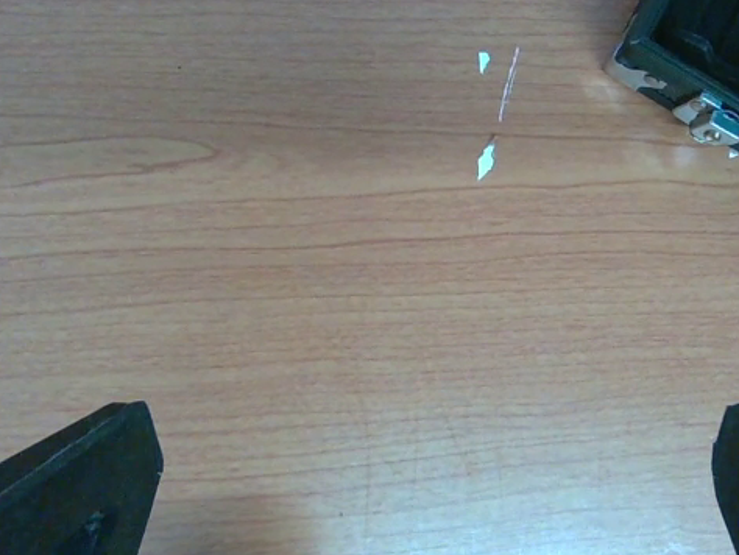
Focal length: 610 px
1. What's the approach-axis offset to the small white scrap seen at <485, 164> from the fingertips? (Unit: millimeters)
Approximately 147 millimeters.
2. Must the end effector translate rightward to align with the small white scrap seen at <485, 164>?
yes
